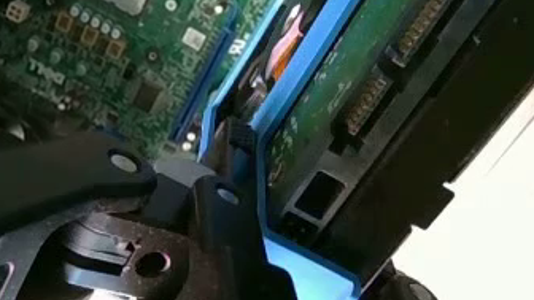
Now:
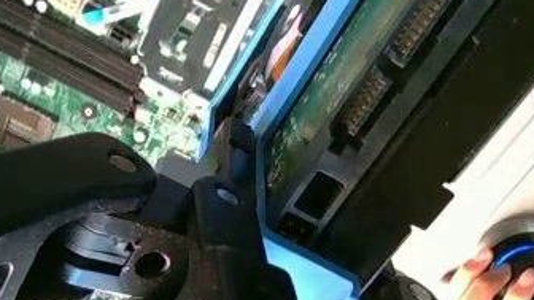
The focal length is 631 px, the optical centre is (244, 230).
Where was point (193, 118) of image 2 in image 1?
out of view
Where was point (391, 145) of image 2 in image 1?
moved
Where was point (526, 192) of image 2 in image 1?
out of view
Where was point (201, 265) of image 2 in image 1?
on the gripper
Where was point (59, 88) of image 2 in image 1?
out of view
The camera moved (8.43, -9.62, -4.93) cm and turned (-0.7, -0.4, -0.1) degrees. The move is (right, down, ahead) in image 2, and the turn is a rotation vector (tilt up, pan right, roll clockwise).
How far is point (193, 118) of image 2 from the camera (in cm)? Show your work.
Match in image 1: out of view, so can't triangulate
Estimated depth ≈ 43.3 cm
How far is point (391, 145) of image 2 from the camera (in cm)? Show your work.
Match in image 1: it moved, so can't triangulate
Estimated depth ≈ 12.2 cm
